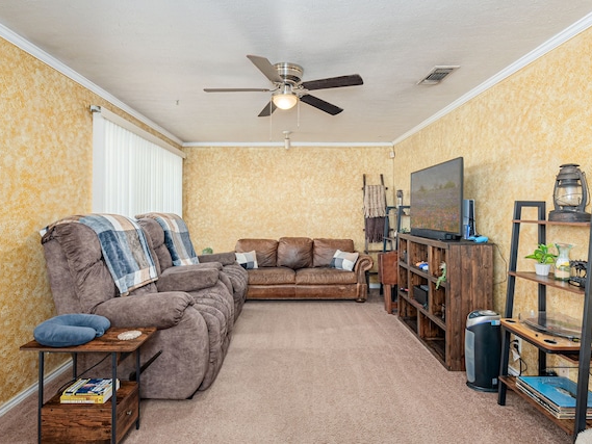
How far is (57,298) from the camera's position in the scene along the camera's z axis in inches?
90.0

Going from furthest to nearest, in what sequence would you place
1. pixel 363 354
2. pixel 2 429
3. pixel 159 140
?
pixel 159 140 → pixel 363 354 → pixel 2 429

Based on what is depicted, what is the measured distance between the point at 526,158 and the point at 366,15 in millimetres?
1642

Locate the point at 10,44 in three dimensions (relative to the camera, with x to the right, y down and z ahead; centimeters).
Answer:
(-187, -117, 229)

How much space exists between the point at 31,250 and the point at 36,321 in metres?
0.52

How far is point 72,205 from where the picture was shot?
2984 mm

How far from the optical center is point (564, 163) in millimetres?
2377

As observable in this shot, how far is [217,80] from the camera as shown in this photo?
3081 mm

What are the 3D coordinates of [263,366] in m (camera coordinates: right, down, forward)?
(-0.27, 1.19, 2.93)

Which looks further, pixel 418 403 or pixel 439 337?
pixel 439 337

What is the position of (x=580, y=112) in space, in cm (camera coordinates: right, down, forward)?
(175, -67, 225)

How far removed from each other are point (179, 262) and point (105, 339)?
74.6 inches

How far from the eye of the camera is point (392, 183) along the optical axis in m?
6.10

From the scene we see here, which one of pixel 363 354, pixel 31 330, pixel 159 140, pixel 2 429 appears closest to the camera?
pixel 2 429

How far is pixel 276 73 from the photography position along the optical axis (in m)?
2.37

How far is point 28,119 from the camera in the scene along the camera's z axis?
8.08 ft

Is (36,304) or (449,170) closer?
(36,304)

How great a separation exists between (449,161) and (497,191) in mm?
468

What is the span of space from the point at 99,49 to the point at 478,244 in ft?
10.7

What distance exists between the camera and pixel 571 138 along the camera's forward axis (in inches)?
91.4

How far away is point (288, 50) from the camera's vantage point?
251 centimetres

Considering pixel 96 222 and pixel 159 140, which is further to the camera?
pixel 159 140

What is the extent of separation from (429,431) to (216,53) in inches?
111
